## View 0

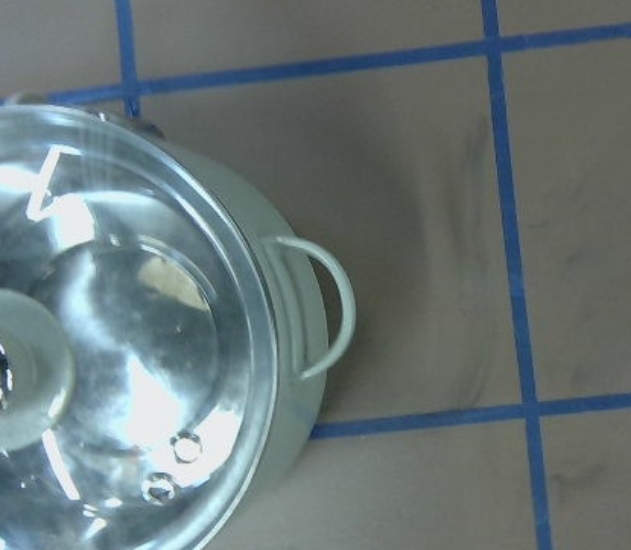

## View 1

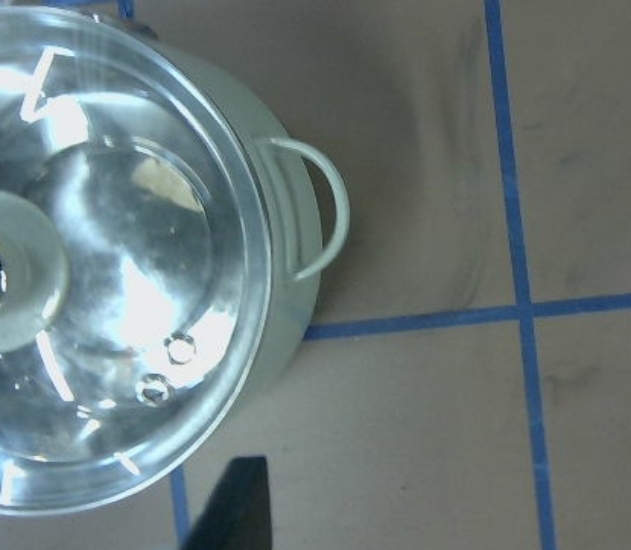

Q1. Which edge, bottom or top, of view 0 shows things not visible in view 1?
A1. top

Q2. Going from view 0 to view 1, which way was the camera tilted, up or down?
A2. down

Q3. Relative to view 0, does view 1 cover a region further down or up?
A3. down

